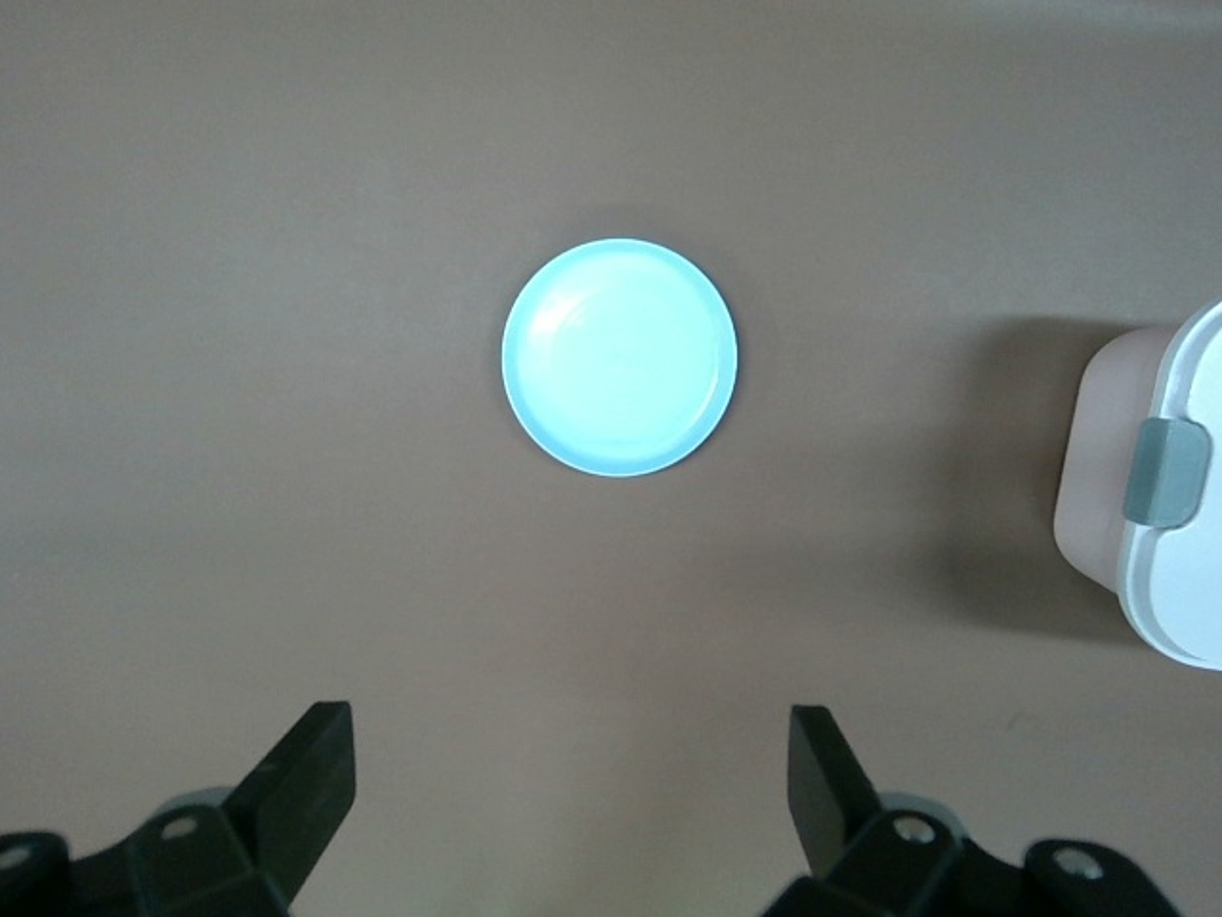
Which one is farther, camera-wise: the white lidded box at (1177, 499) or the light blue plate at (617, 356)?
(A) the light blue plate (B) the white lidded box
A
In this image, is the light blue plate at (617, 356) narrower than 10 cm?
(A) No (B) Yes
A
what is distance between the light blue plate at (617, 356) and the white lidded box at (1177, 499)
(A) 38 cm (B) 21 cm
A
